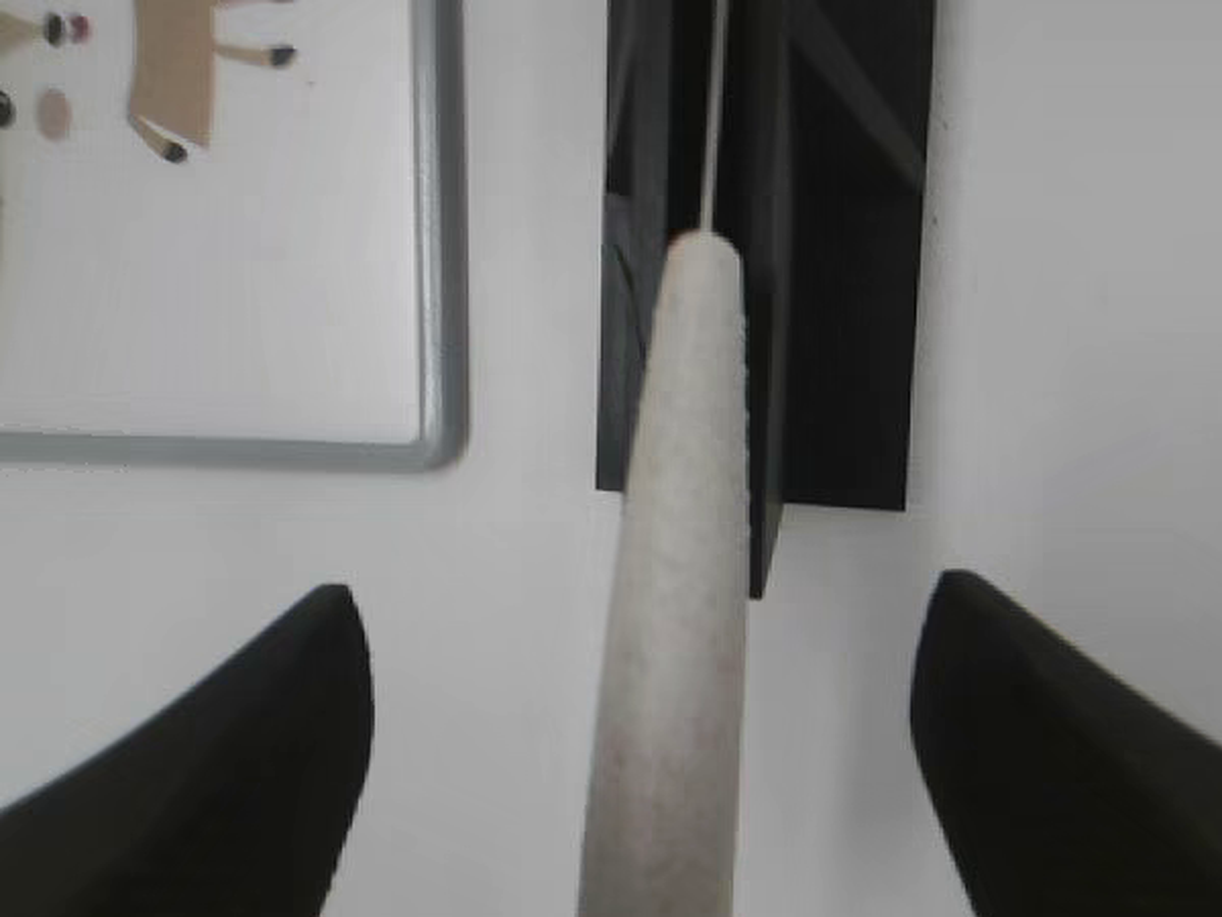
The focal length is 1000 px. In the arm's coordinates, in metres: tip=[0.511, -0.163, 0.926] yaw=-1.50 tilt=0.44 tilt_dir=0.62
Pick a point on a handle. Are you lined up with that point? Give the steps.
Handle: at (685, 673)
Going straight down, the gripper lands at: (646, 661)
Gap right in the image: about 0.006 m
Gap up in the image: about 0.000 m
Image right, in the arm's axes = (cos(yaw), sin(yaw)) = (cos(-1.50), sin(-1.50)) = (0.071, -0.997)
Image up, in the arm's axes = (-sin(yaw), cos(yaw)) = (0.997, 0.071)
Move = gap right * image right + gap up * image up = 0.006 * (0.071, -0.997) + 0.000 * (0.997, 0.071) = (0.000, -0.006) m
Goal = tip + move = (0.511, -0.163) + (0.000, -0.006) = (0.511, -0.169) m
Length of the move = sqrt(0.000^2 + (-0.006)^2) = 0.006 m
Lined up (within 0.02 m)? 0.006 < 0.02, so yes
